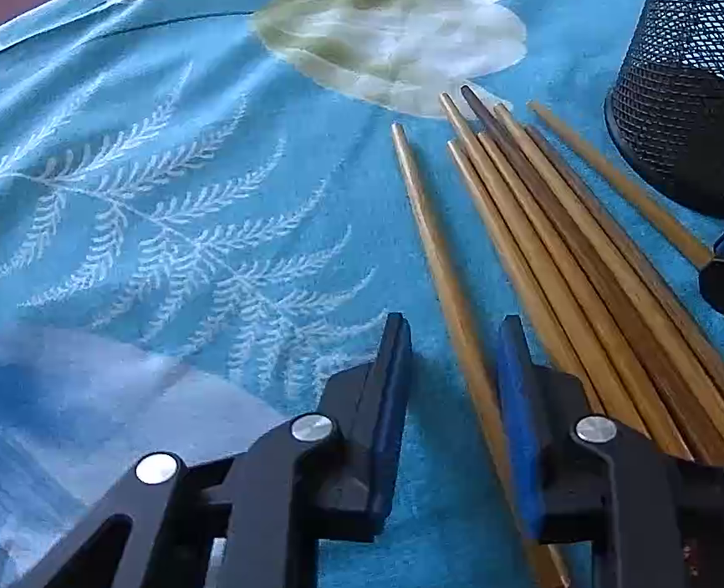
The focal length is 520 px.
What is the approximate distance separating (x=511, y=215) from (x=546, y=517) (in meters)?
0.101

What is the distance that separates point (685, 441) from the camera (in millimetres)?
110

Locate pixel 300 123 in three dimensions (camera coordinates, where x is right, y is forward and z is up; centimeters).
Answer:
(-2.3, 17.5, 5.9)

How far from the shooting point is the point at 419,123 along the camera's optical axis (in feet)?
0.567

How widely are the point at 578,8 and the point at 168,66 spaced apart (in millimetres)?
195

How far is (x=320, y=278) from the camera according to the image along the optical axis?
14.5cm

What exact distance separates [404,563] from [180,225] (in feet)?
0.382

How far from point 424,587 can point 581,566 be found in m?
0.037

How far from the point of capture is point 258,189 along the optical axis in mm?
162

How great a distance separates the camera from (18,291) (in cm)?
14.6

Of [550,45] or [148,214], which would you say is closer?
[148,214]

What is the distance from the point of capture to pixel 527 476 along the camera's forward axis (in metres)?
0.075

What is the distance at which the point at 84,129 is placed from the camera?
0.179 metres

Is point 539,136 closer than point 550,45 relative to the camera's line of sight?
Yes

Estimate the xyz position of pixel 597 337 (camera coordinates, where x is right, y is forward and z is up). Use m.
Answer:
(0.062, 0.127, -0.013)

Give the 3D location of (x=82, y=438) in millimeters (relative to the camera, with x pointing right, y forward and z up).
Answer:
(-78, 124, -43)

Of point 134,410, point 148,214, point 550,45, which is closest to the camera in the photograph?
point 134,410

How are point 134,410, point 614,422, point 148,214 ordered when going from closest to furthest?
point 614,422, point 134,410, point 148,214

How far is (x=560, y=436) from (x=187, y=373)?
9.6 centimetres

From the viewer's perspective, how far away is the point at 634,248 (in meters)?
0.140

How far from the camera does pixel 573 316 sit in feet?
0.427

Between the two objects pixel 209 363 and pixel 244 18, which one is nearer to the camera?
pixel 209 363
